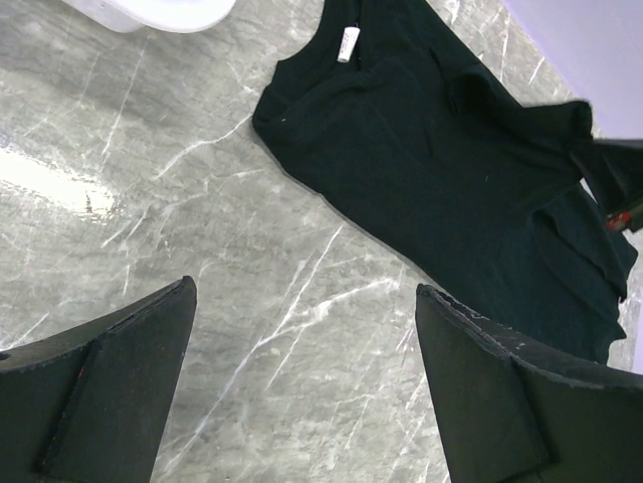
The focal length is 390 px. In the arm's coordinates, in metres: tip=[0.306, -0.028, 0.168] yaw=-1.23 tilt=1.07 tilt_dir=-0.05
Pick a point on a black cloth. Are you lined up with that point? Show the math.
Black cloth: pixel (405, 133)
Spot straight below the gripper: (186, 279)
Offset right in the picture ≈ 0.203 m
Offset up in the picture ≈ 0.144 m
Picture right, in the arm's axes = (cos(yaw), sin(yaw)) = (cos(-1.23), sin(-1.23)) = (0.334, -0.942)
Picture up, in the arm's axes = (-sin(yaw), cos(yaw)) = (0.942, 0.334)
Move = offset right * picture right + offset up * picture up = 0.203 * (0.334, -0.942) + 0.144 * (0.942, 0.334) = (0.203, -0.143) m
Target = tip + move = (0.306, -0.028) + (0.203, -0.143) = (0.509, -0.171) m
Distance to move = sqrt(0.203^2 + (-0.143)^2) = 0.248 m
Lined up (within 0.02 m)? 0.248 >= 0.02, so no
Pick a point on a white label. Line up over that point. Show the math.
White label: pixel (352, 32)
Spot straight below the gripper: (186, 279)
Offset right in the picture ≈ 0.126 m
Offset up in the picture ≈ 0.215 m
Picture right, in the arm's axes = (cos(yaw), sin(yaw)) = (cos(-1.23), sin(-1.23)) = (0.334, -0.942)
Picture up, in the arm's axes = (-sin(yaw), cos(yaw)) = (0.942, 0.334)
Move = offset right * picture right + offset up * picture up = 0.126 * (0.334, -0.942) + 0.215 * (0.942, 0.334) = (0.245, -0.047) m
Target = tip + move = (0.306, -0.028) + (0.245, -0.047) = (0.551, -0.075) m
Distance to move = sqrt(0.245^2 + (-0.047)^2) = 0.249 m
Lined up before moving (within 0.02 m)? 0.249 >= 0.02, so no
